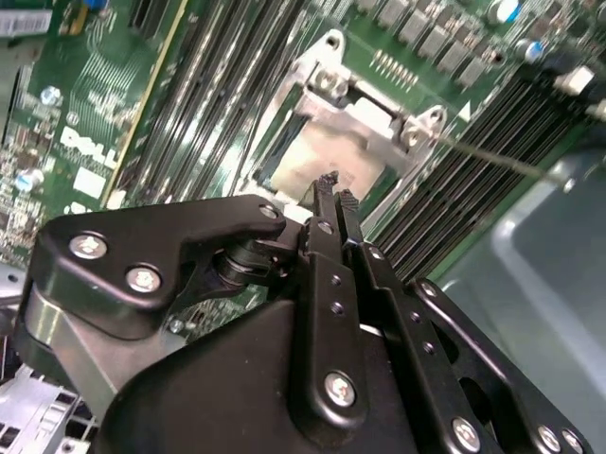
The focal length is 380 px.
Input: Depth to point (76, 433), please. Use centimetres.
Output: 22.0 cm
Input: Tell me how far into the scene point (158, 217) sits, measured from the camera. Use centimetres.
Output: 8.7 cm
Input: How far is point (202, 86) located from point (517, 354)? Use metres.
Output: 0.171 m
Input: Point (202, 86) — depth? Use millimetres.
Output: 158 mm
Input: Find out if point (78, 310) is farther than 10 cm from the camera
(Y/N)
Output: N
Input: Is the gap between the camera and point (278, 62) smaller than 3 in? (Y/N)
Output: N
